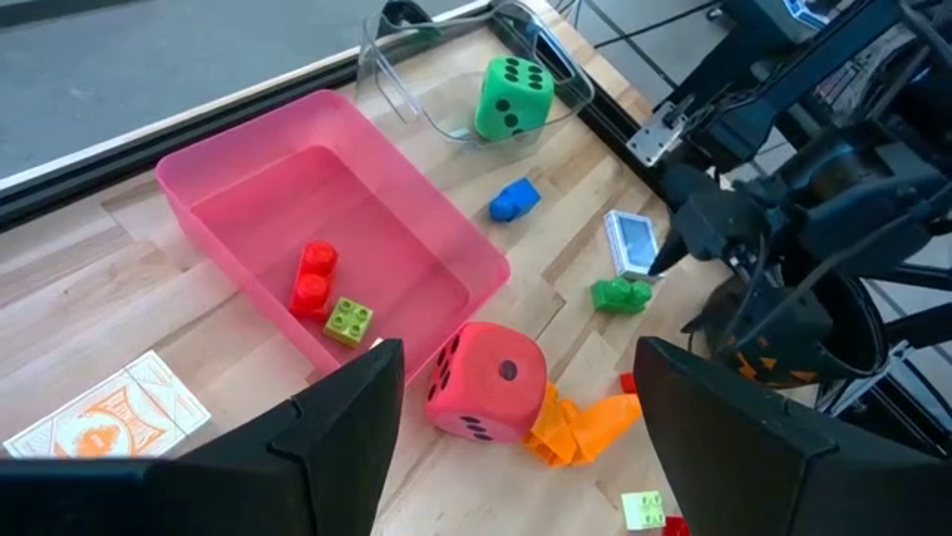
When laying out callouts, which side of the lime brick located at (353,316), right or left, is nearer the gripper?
right
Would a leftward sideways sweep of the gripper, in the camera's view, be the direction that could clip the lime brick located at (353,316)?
yes
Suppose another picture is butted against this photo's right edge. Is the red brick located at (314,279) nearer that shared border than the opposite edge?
no
